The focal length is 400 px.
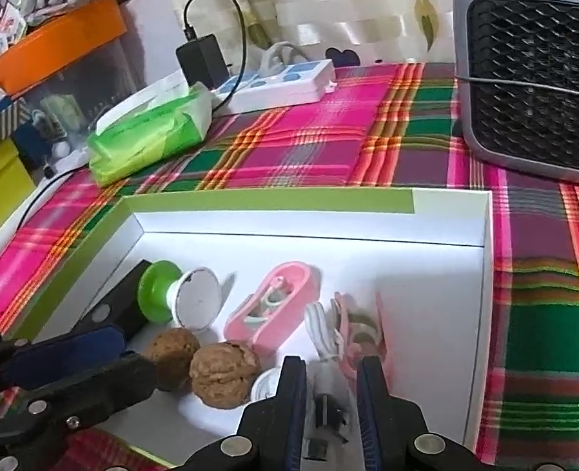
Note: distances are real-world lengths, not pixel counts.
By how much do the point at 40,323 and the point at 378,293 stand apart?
0.663 ft

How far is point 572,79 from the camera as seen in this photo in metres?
0.163

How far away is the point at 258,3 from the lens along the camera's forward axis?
469mm

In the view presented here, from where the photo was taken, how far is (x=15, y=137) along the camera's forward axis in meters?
0.546

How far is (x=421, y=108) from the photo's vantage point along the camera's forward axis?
1.080ft

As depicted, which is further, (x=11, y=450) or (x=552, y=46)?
(x=552, y=46)

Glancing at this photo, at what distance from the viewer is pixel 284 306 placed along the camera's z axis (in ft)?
0.578

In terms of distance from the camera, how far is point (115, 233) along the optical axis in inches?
10.49

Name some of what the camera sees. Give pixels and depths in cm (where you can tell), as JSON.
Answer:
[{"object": "white cable", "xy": [322, 333]}, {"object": "grey fan heater", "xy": [549, 74], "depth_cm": 17.1}, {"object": "pink clip", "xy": [271, 313], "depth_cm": 17.6}, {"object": "shallow white box", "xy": [478, 288]}, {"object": "green tissue pack", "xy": [149, 126], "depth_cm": 38.4}]

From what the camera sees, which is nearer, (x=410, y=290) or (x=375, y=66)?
(x=410, y=290)

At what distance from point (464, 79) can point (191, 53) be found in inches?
13.31

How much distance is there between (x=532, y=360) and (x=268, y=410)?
0.113 m

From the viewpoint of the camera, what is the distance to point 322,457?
0.112 meters

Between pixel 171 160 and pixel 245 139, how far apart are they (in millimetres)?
82

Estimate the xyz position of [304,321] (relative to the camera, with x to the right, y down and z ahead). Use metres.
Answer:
(0.007, 0.040, 0.183)

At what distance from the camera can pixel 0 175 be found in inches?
17.99

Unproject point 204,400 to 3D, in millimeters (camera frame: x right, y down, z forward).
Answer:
(-36, 67, 151)
